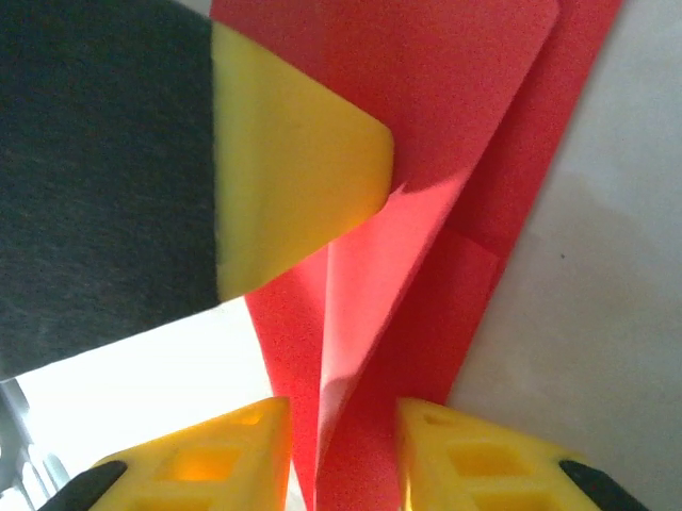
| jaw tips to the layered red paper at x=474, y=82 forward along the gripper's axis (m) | 0.013 |
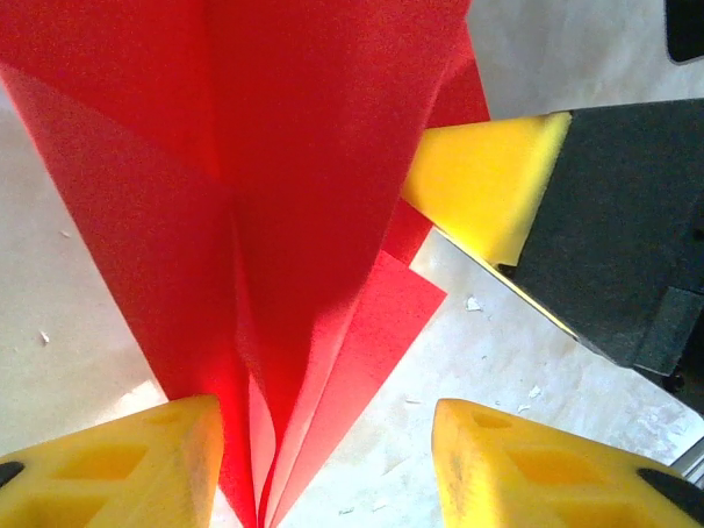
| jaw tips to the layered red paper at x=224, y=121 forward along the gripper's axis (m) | 0.024 |
